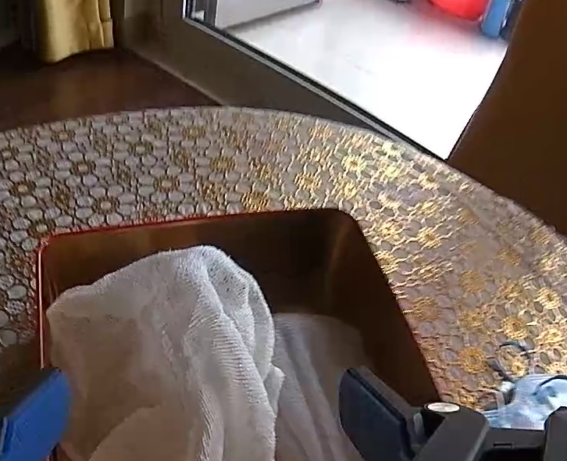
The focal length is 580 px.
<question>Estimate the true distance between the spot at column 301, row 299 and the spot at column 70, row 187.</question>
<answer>0.183 m</answer>
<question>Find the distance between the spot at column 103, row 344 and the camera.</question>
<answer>0.263 m</answer>
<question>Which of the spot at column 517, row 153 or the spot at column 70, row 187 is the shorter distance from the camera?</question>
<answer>the spot at column 70, row 187</answer>
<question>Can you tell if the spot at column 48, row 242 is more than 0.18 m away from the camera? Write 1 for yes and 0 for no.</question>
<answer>1</answer>
